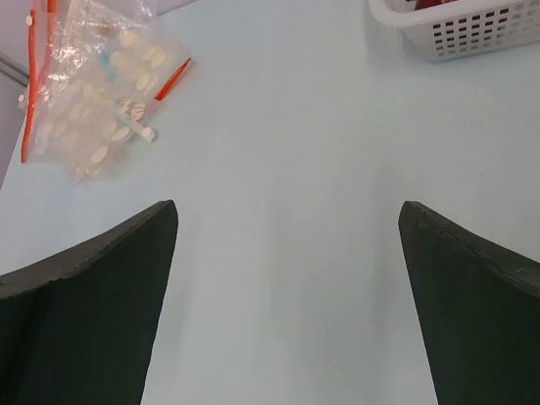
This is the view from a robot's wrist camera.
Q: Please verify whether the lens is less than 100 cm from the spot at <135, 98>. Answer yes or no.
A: yes
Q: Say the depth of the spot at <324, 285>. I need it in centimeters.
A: 38.0 cm
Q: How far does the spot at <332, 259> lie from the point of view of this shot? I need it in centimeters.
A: 38.8 cm
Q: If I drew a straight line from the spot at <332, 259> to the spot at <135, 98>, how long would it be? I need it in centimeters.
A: 46.1 cm
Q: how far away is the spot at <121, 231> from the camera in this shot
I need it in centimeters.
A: 9.9 cm
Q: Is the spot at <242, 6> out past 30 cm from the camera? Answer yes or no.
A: yes
